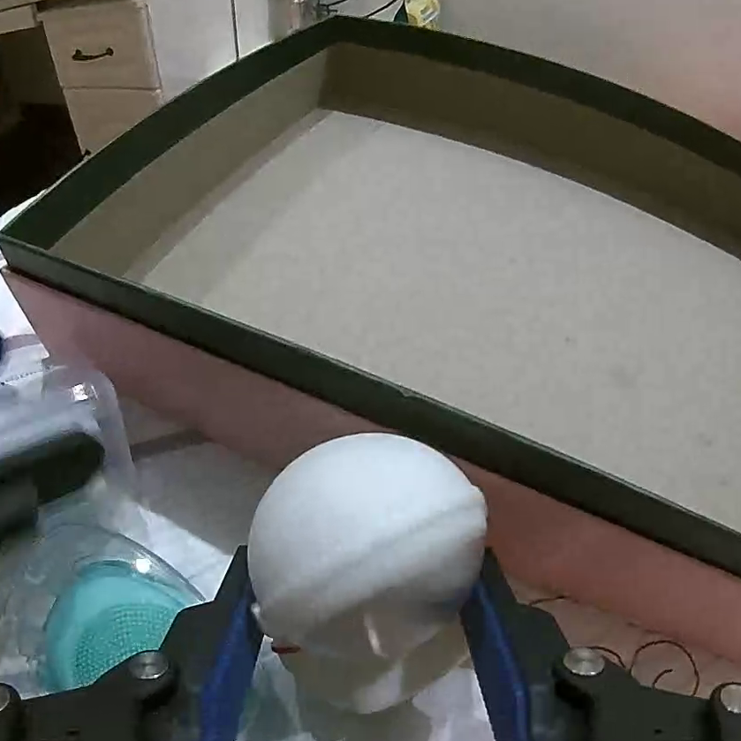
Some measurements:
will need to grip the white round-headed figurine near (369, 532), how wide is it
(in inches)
My estimate is 1.6 inches.
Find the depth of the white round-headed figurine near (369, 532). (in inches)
Depth: 3.3 inches.
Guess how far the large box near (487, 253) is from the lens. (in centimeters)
About 20.7 centimeters from the camera.
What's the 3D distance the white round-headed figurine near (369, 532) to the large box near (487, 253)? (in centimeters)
That's roughly 15.9 centimeters.
